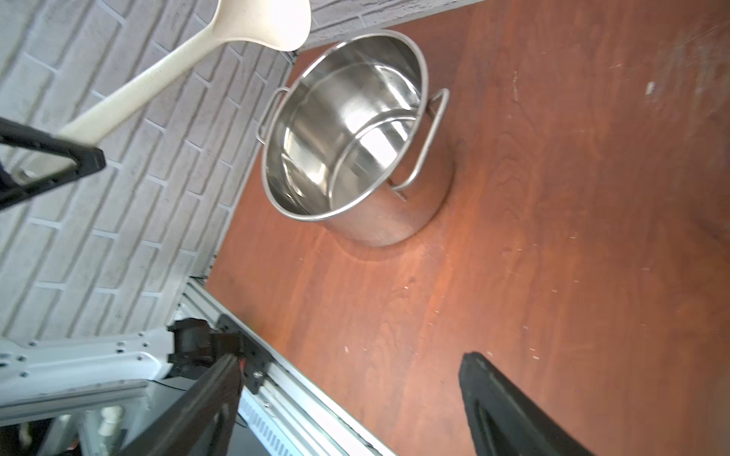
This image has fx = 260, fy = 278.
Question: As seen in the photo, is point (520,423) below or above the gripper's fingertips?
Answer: below

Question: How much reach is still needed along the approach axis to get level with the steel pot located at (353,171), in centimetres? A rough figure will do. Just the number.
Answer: 43

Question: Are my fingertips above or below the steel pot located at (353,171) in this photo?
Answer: below

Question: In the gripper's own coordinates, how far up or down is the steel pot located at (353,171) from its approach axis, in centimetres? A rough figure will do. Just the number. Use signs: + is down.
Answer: 5

